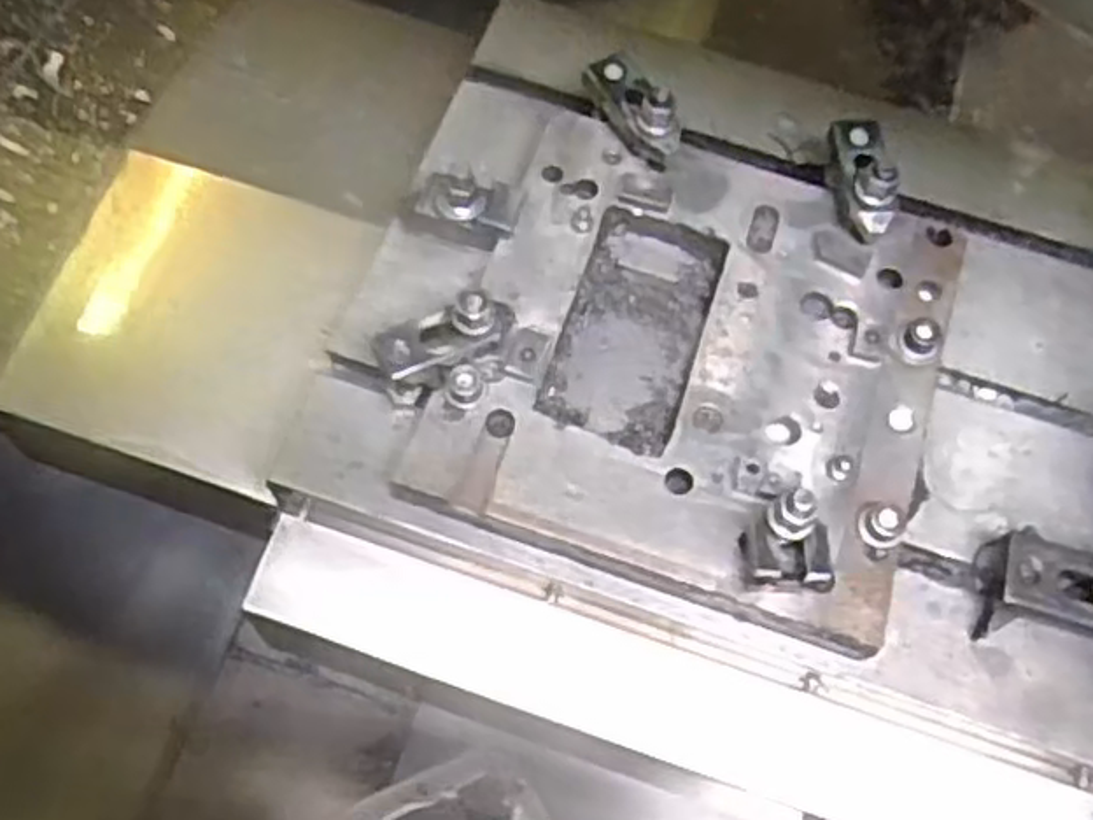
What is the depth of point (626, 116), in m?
0.82
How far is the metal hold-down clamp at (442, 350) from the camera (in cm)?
75.6
